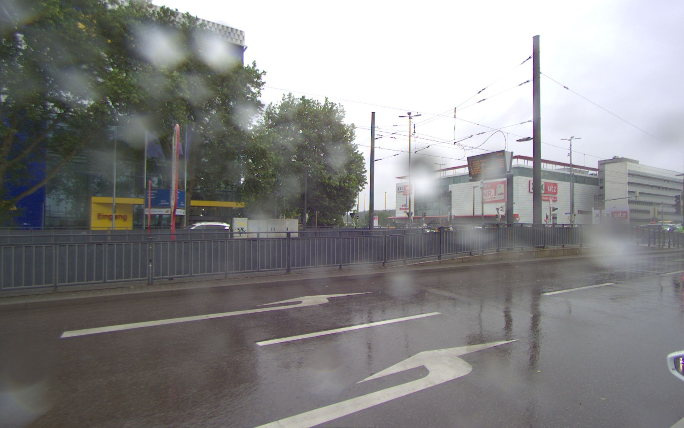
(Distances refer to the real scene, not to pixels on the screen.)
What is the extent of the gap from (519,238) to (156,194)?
91.2 ft

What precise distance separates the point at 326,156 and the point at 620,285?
35.6m

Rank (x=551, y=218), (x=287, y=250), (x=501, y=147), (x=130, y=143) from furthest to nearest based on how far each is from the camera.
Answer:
(x=551, y=218)
(x=130, y=143)
(x=501, y=147)
(x=287, y=250)

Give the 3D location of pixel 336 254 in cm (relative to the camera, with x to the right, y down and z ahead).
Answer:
(-22, 94, 894)

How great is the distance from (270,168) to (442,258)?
96.6ft

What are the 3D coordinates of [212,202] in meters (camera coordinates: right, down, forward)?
(-19.91, -2.08, 52.98)

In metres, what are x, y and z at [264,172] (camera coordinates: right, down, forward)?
(-8.03, -4.23, 34.98)

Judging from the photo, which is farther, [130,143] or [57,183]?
[57,183]

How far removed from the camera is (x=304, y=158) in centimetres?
3915

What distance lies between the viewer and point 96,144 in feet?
103

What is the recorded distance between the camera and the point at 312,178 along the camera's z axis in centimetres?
3911

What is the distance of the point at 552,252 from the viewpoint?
13.9 meters

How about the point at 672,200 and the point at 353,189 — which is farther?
the point at 353,189

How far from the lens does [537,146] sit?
14.3 m

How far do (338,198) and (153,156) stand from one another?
19807mm

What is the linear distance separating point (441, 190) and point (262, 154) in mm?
25403

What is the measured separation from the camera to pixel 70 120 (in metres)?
27.2

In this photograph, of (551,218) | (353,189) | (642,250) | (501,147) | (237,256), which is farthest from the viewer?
(353,189)

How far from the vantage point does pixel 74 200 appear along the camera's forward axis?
4563cm

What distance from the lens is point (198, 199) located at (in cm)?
5216

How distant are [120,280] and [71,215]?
163 ft

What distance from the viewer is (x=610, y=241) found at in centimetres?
1675

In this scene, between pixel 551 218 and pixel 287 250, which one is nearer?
pixel 287 250
